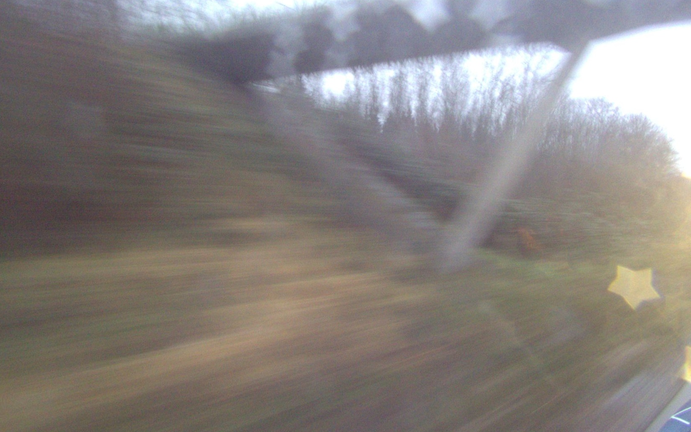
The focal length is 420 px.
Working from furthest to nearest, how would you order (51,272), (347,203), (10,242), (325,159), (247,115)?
(325,159) → (247,115) → (347,203) → (10,242) → (51,272)

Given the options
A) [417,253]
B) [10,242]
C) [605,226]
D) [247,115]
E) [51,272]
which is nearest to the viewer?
[51,272]

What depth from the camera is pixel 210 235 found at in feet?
17.8

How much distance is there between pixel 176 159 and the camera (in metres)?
5.71

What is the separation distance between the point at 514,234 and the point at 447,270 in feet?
18.2

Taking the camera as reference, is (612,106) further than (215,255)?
Yes

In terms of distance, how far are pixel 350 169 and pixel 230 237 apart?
6.03 m

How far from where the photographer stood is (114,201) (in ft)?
17.8

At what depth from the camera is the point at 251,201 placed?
612 centimetres

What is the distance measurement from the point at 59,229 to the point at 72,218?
0.63 feet

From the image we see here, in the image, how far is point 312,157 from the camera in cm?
945

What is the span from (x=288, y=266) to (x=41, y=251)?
2740 millimetres

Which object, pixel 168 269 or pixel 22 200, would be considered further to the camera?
pixel 22 200

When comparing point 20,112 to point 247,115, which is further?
point 247,115

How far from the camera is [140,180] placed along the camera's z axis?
5410 mm

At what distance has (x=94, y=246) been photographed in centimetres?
491

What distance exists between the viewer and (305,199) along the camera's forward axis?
6900 mm

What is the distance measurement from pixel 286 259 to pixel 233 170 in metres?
1.57

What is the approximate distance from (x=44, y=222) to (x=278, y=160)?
387 cm

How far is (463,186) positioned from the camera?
46.0ft

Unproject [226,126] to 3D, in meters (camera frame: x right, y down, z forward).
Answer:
(-1.93, -1.40, 6.78)

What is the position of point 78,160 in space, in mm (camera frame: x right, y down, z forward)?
(-3358, -672, 5272)

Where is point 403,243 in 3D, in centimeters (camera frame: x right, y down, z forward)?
(112, 52, 814)
